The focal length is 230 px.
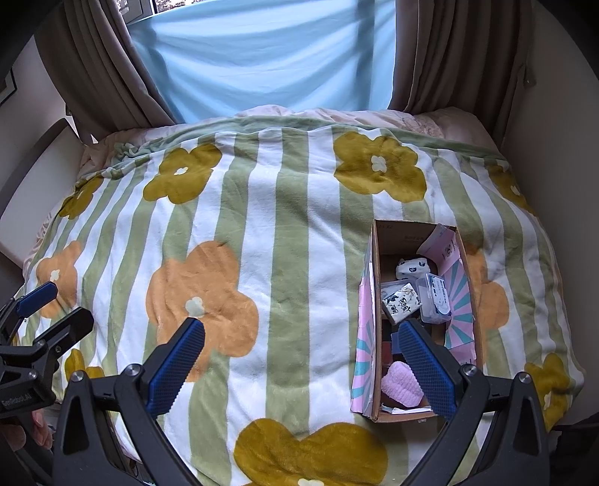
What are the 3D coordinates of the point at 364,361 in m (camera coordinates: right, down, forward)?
(0.102, 0.169, 0.325)

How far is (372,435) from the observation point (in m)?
0.255

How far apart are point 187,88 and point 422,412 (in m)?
1.332

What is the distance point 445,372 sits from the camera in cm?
6.6

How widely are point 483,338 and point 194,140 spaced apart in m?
0.976

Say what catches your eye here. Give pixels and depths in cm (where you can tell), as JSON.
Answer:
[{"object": "clear plastic case", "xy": [434, 299]}, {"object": "blue-flowered white packet", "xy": [403, 301], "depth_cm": 35.1}, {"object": "small white patterned pouch", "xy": [412, 267], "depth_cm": 39.5}, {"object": "light blue sheet", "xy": [262, 56]}, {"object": "green-and-white striped blanket", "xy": [262, 224], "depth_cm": 50.2}, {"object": "open cardboard box", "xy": [365, 337]}]

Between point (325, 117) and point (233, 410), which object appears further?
point (325, 117)

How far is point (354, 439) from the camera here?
255 millimetres

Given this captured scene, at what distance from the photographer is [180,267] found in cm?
46.4

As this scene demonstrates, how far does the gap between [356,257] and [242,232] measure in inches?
9.87

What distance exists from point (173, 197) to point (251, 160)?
242 millimetres

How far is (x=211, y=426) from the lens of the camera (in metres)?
0.282

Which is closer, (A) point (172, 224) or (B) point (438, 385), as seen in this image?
(B) point (438, 385)

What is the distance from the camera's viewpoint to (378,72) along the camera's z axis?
2.386 feet

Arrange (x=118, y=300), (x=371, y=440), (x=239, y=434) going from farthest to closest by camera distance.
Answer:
(x=118, y=300) → (x=239, y=434) → (x=371, y=440)

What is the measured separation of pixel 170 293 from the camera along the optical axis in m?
0.432

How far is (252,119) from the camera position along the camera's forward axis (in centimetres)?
64.7

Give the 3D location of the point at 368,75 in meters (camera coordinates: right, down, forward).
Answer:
(0.308, -0.804, 0.755)
